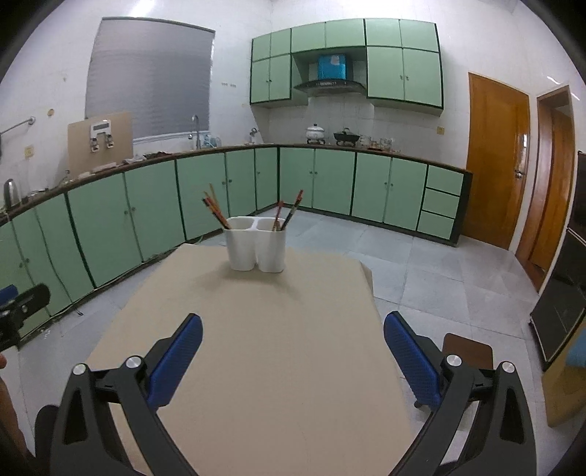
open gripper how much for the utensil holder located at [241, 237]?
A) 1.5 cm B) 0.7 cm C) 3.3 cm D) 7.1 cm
D) 7.1 cm
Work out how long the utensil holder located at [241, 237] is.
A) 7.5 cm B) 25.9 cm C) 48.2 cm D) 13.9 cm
D) 13.9 cm
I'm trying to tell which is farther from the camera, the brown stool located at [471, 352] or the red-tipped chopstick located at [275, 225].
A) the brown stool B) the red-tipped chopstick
A) the brown stool
